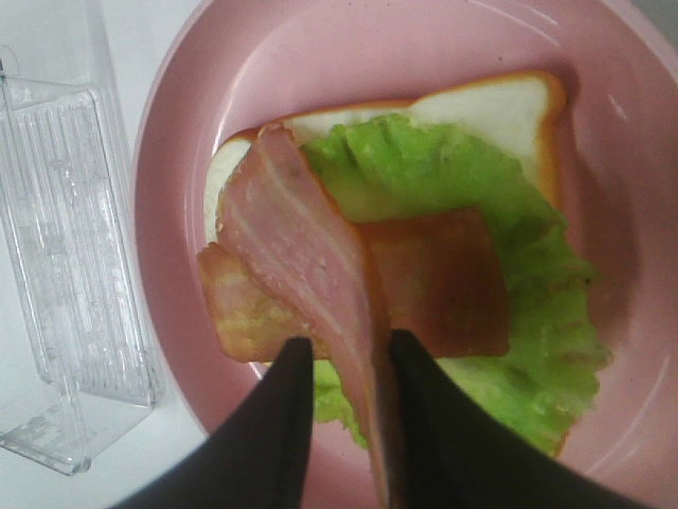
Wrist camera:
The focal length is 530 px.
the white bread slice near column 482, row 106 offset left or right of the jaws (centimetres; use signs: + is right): +4
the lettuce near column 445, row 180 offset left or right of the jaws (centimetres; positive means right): +3
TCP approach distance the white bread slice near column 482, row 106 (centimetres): 4
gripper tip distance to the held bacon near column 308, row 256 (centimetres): 3
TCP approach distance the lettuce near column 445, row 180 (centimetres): 4
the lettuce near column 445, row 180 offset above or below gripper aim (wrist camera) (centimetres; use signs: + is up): +3
